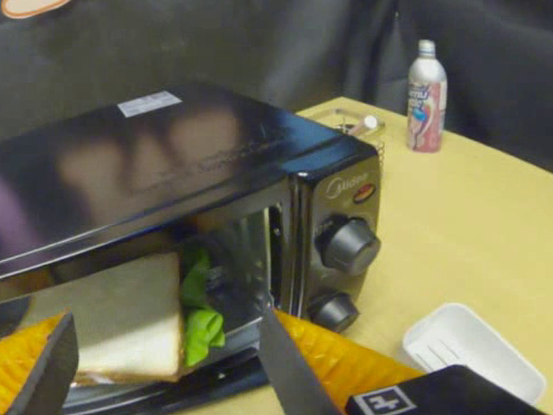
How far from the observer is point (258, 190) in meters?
0.155

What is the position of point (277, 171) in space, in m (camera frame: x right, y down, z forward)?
(0.001, -0.019, 0.165)

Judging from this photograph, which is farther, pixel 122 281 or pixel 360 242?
pixel 122 281

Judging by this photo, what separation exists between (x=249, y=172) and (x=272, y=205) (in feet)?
0.074

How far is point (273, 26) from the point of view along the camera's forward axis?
63.4 centimetres

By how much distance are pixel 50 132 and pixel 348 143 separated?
8.95 inches

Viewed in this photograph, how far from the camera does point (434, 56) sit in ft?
1.582

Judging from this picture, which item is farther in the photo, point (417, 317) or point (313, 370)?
point (417, 317)

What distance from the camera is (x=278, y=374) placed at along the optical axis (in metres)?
0.124

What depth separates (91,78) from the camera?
1.641 feet

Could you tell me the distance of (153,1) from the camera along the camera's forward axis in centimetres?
48.6

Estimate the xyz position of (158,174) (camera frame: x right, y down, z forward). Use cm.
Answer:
(-5.6, -1.8, 16.8)

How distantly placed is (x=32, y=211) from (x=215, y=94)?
191mm

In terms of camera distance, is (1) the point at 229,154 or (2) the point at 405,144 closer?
(1) the point at 229,154

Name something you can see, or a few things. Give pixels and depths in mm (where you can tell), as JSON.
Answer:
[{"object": "slim bottle", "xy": [426, 96], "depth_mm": 509}, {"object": "black toaster oven", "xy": [117, 174], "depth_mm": 171}, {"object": "white rectangular tray", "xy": [468, 347]}, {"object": "light wooden table", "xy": [496, 230]}]

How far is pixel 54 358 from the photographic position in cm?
9.6

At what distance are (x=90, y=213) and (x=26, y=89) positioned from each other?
48.3 centimetres

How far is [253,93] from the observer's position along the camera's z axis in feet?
2.260
